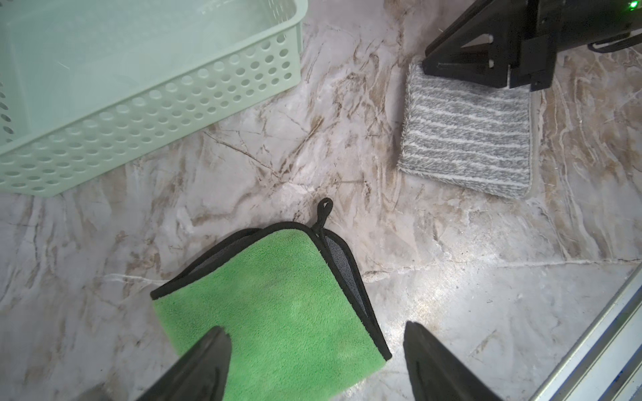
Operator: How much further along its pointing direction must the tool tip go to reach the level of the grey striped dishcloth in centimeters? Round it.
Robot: Close to 18 cm.
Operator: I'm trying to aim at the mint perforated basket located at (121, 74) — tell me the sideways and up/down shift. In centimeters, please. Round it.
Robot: Jog 23 cm to the left and 10 cm up.
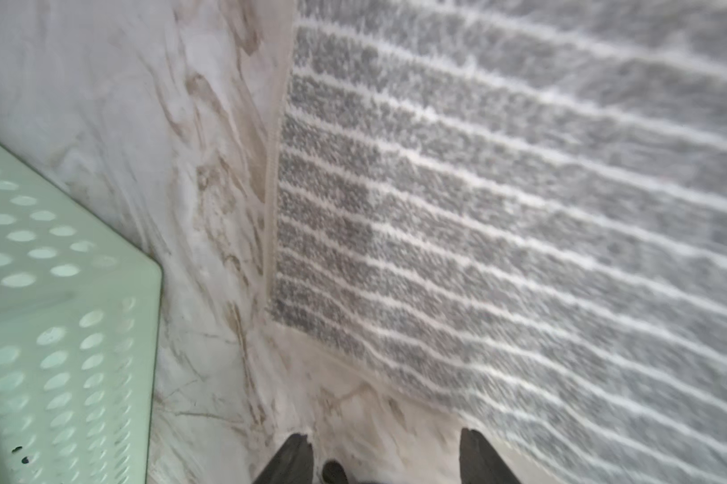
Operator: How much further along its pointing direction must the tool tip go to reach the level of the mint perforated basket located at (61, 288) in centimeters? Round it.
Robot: Close to 5 cm.
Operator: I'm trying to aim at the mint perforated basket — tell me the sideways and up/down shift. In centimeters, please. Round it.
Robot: Jog 14 cm to the left and 3 cm up.
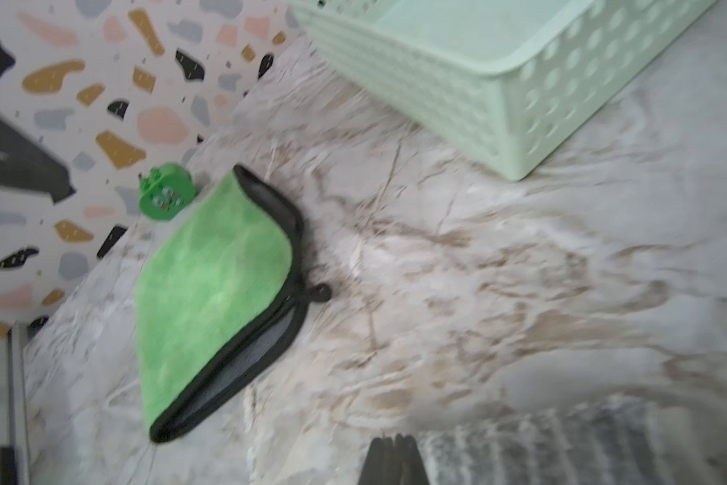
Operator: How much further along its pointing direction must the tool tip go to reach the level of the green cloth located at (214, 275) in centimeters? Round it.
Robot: Close to 17 cm.
